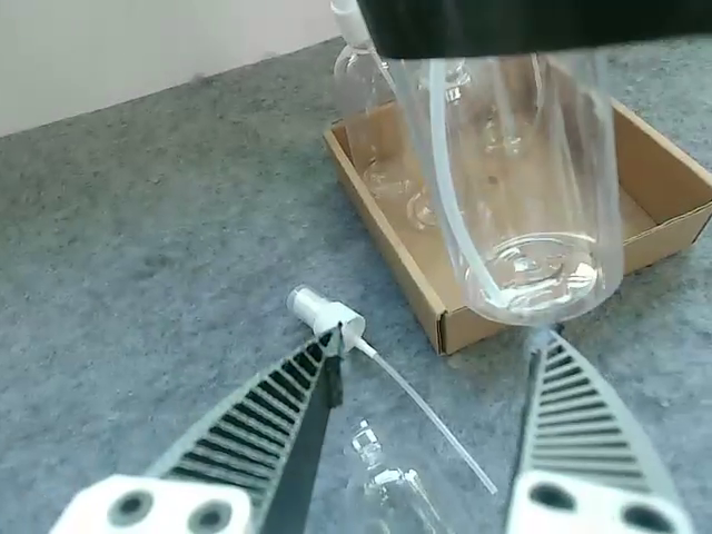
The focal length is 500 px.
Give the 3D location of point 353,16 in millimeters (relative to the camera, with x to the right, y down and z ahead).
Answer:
(-1, -114, 229)

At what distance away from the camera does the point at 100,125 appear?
1.385ft

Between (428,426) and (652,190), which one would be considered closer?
(428,426)

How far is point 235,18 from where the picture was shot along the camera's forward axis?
1.357 feet

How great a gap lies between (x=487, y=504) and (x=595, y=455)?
0.147 metres

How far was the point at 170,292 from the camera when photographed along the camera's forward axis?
305 millimetres

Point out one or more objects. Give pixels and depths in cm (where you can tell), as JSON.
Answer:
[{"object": "cardboard box", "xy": [384, 228], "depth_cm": 25.4}, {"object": "capped spray bottle", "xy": [523, 167]}]

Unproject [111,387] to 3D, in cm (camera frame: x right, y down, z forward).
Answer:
(-13.2, 6.6, 27.2)

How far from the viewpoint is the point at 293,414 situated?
0.101 meters

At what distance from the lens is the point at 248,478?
3.34 inches

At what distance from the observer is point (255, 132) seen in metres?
0.384

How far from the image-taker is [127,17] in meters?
0.393

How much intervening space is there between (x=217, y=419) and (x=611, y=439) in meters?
0.070

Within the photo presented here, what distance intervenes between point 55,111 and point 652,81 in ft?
1.543

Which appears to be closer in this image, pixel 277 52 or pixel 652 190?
pixel 652 190

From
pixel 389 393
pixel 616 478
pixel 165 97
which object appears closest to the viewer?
pixel 616 478

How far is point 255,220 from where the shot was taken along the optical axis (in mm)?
329
